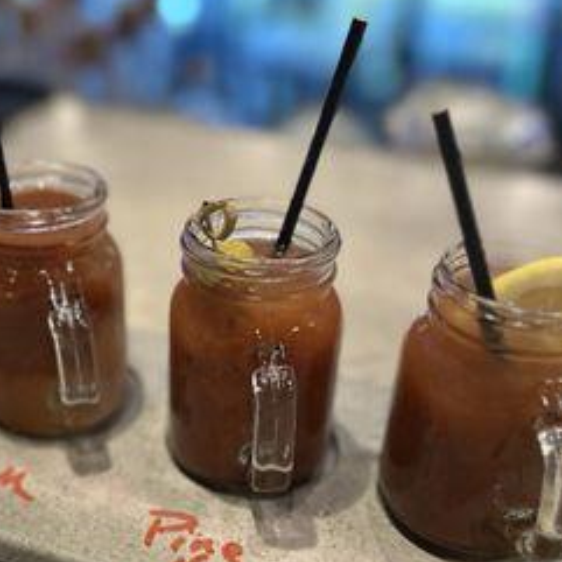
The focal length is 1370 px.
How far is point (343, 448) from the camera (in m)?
0.47
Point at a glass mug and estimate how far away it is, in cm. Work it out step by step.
Location: (493, 423)
Edges: (483, 558), (502, 250)
Apparent size = √((502 - 483)² + (558 - 250)²) = 309 px
Real size ≈ 9.0 cm
Distance from the camera = focal length × real size / apparent size = 1370 × 9.0 / 309 = 39.9 cm
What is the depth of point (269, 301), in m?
0.41
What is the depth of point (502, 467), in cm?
40.4
